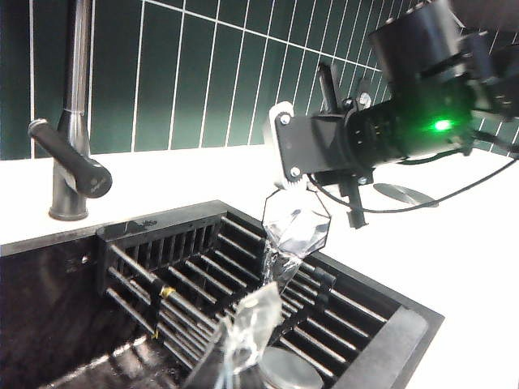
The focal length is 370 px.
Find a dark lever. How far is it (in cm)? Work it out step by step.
Position in the image: (92, 177)
Edge pixels: (28, 129), (106, 192)
Apparent size = √((106 − 28)² + (192 − 129)²) = 100 px
Real size ≈ 10.8 cm
Depth = focal length × real size / apparent size = 370 × 10.8 / 100 = 40.0 cm
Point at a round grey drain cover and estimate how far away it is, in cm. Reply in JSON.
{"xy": [285, 370], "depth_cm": 37.9}
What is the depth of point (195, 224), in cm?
55.8
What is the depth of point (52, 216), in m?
0.479
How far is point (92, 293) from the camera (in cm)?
48.4
